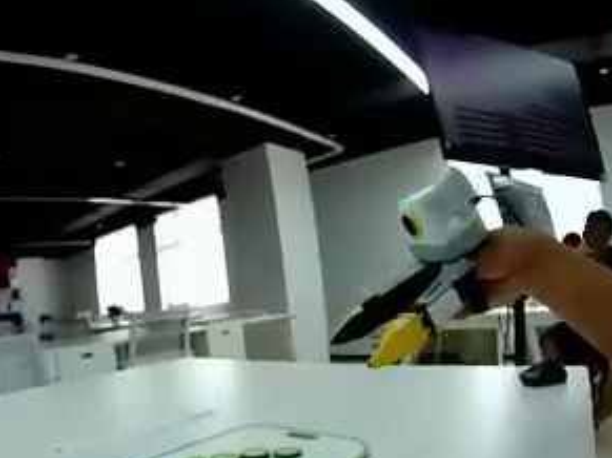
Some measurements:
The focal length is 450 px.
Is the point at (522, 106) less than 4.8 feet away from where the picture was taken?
Yes
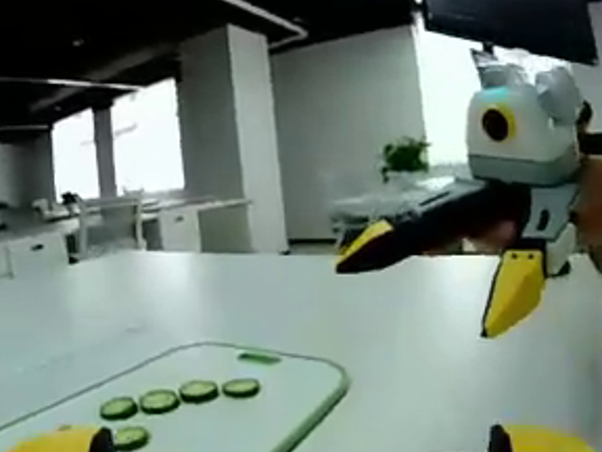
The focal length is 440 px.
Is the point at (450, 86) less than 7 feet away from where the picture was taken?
No
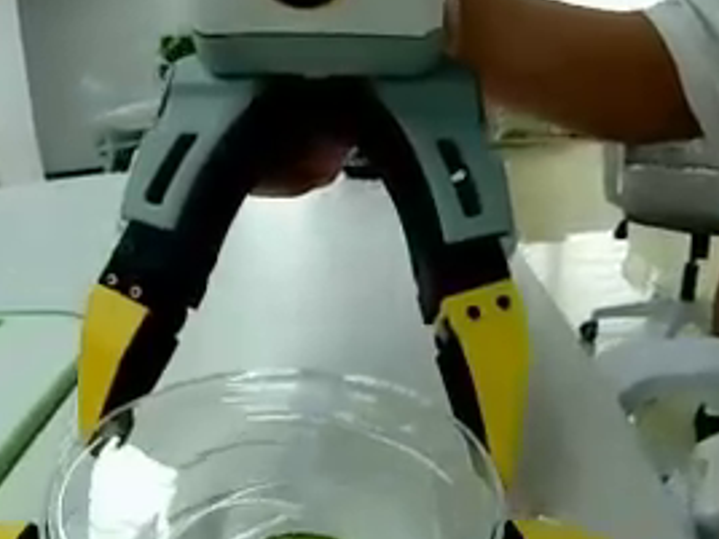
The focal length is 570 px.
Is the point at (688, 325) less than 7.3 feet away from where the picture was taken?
Yes
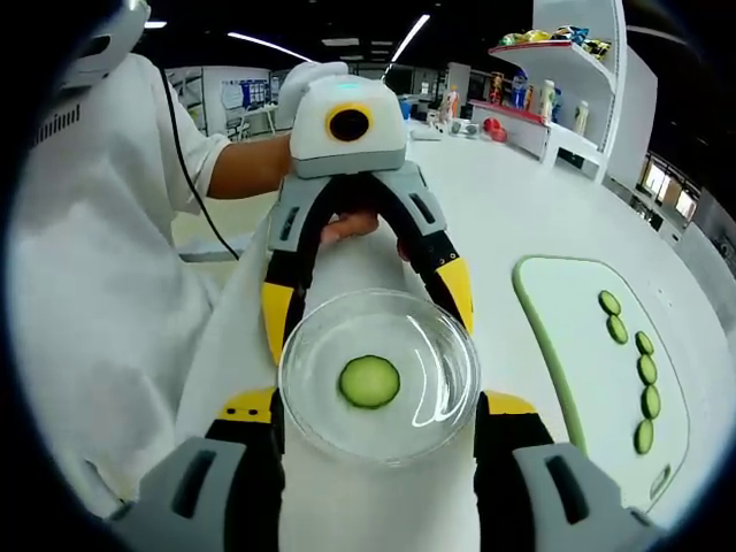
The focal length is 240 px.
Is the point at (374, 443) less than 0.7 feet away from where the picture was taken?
Yes
